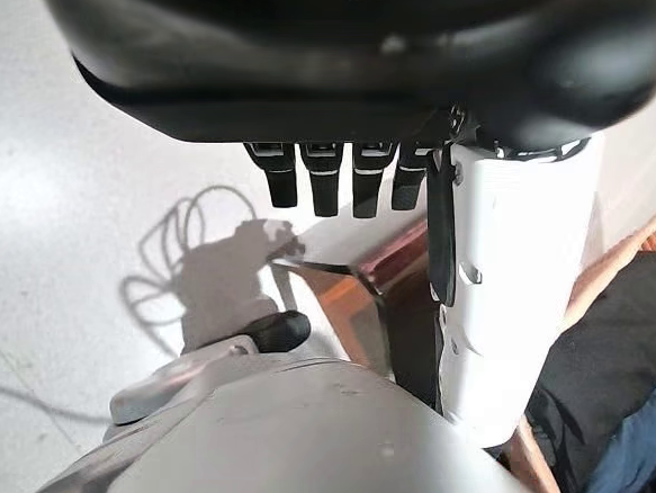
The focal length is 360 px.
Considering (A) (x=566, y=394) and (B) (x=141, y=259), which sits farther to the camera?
(B) (x=141, y=259)

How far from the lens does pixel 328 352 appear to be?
0.58 metres

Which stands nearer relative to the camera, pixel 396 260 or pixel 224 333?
pixel 396 260

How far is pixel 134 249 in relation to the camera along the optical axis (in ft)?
1.75

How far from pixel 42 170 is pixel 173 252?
19.9cm

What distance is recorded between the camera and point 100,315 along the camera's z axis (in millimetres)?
517

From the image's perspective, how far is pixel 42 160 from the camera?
1.687 ft

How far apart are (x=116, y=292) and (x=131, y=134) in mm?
225

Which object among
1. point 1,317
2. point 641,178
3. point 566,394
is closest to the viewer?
point 566,394

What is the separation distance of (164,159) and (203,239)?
129 mm

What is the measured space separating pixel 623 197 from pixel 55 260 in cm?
103.4

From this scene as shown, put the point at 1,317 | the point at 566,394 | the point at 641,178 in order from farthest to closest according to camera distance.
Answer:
the point at 641,178
the point at 1,317
the point at 566,394

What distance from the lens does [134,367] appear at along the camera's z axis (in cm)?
52.2

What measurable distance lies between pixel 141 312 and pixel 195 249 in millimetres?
111

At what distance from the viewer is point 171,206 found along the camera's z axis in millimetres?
548

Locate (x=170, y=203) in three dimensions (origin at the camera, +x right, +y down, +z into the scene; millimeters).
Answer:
(-229, -64, 549)

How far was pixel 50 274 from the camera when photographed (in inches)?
19.96

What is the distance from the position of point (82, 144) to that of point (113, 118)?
0.05 metres

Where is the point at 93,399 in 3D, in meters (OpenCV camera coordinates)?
(-0.309, 0.202, 0.508)

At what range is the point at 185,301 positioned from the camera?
543 mm

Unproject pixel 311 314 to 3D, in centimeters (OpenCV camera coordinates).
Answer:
(-2.6, 10.8, 58.3)

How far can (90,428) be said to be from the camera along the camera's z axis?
1.653 feet
